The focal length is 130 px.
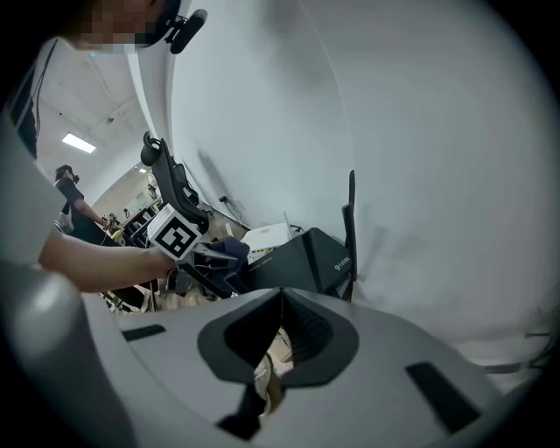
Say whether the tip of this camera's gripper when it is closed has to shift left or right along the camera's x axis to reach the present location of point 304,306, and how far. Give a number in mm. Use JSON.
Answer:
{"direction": "right", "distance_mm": 21}

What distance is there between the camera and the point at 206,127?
531 mm

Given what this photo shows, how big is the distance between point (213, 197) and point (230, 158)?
111.1 centimetres

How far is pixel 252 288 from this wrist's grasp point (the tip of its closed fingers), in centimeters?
21.9

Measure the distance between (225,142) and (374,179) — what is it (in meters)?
0.62

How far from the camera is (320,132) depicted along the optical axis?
23.2cm

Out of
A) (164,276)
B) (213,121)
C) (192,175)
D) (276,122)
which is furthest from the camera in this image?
(192,175)

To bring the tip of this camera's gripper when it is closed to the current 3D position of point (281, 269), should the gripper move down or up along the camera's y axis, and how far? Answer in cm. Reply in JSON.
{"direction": "down", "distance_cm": 5.9}

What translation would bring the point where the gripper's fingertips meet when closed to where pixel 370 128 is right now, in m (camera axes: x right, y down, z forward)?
(0.086, -0.138, -0.016)

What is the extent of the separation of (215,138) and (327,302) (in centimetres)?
75.7

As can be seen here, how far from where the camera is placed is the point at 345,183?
277 mm

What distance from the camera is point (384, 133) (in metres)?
0.09

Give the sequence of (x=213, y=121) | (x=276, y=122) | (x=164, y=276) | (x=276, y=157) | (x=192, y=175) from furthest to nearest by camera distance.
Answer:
(x=192, y=175), (x=213, y=121), (x=276, y=157), (x=276, y=122), (x=164, y=276)

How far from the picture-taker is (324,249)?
0.32 metres

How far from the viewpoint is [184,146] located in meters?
1.09

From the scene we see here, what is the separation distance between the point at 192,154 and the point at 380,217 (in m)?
1.49

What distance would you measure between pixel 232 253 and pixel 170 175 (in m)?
0.76

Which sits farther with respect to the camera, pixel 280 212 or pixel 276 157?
pixel 280 212

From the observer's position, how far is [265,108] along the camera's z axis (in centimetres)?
27.0

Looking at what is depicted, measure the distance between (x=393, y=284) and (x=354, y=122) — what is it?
0.26 m

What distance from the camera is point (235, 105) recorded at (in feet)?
1.06

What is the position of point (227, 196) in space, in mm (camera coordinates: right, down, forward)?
(-458, -223, 1041)

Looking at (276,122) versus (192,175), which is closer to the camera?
(276,122)

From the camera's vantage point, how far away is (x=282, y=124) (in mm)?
278

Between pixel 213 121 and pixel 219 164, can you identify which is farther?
pixel 219 164

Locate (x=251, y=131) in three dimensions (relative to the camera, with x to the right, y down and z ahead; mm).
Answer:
(-97, -290, 365)

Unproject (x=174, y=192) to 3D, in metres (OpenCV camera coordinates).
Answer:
(-0.676, -0.196, 0.686)
